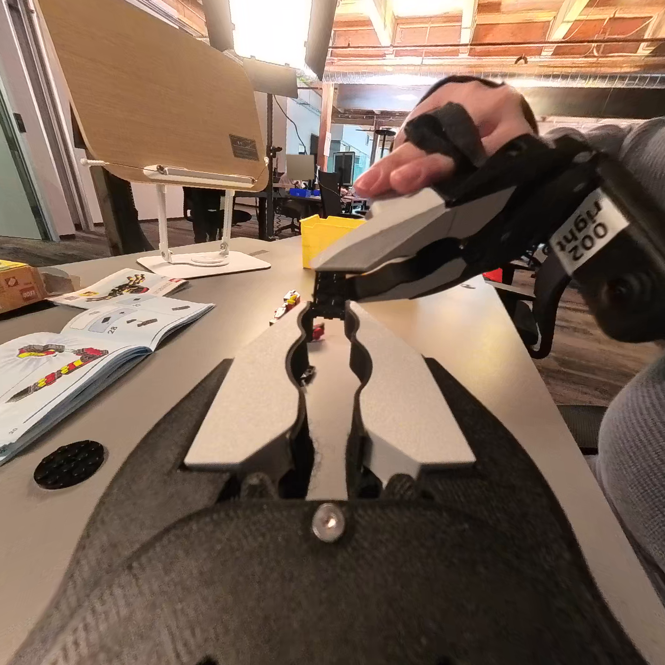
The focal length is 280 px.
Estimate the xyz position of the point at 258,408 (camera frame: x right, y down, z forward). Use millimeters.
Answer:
(-21, 21, 77)

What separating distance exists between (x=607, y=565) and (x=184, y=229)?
17.431 ft

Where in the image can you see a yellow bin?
(324,237)

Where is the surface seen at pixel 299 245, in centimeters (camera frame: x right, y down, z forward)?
(-10.5, -27.9, 89.5)

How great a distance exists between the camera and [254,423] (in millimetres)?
73

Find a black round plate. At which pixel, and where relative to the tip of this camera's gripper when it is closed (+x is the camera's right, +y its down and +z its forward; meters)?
(69,464), offset (-0.159, 0.095, 0.016)

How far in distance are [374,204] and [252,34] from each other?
1.031m

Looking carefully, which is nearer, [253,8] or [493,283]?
[253,8]

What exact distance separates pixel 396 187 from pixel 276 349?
0.326 ft

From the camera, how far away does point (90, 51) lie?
0.368 metres

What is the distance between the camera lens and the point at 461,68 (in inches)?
180.87

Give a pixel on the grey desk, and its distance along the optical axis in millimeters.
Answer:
[450,345], 382 millimeters

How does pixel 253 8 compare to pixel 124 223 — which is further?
pixel 124 223

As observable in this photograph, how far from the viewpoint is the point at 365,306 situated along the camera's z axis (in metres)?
0.479

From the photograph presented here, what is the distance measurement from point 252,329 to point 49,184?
4.443 metres

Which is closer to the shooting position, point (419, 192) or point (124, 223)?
point (419, 192)

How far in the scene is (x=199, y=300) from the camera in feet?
1.379

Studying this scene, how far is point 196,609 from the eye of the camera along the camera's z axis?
41mm

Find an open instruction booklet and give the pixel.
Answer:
(90, 345)

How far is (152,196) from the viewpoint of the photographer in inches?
177.99

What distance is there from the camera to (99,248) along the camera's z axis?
3.134 m
